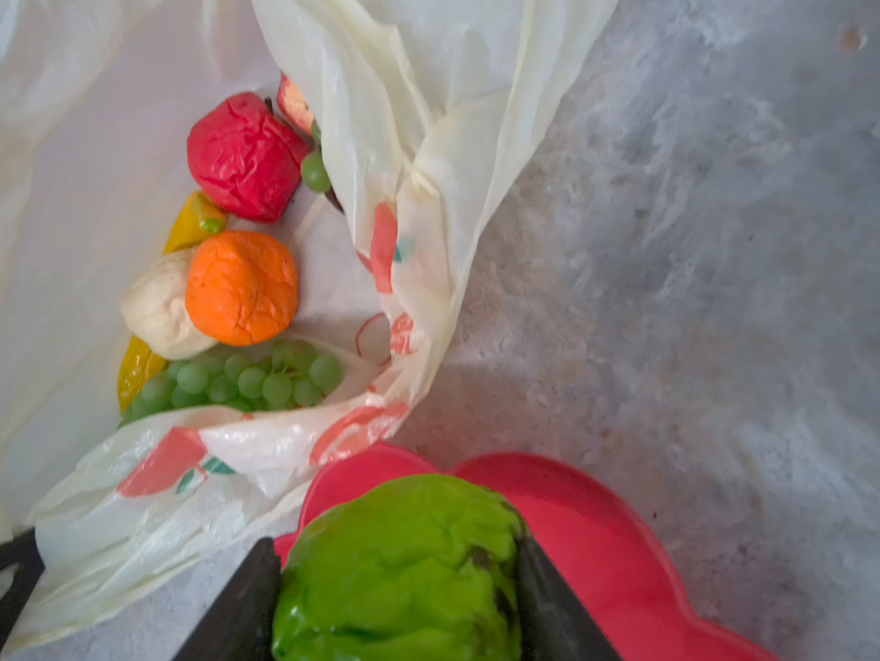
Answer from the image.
**Could you work out how far sideways the hand needs to shift to line up with the plastic bag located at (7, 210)?
(A) 168 mm to the right
(B) 168 mm to the left**
(B)

**gripper pushed 60 mm where it points... still short of the plastic bag?
(A) No
(B) Yes**
(B)

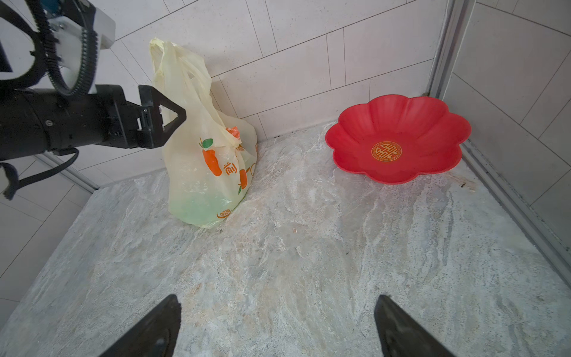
**Could you work out how far sideways the hand needs to shift to line up with the bag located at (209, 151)?
(A) 151 mm to the right
(B) 151 mm to the left**
(B)

**gripper pushed 200 mm where it points... still short of the bag?
(A) No
(B) Yes**
(B)

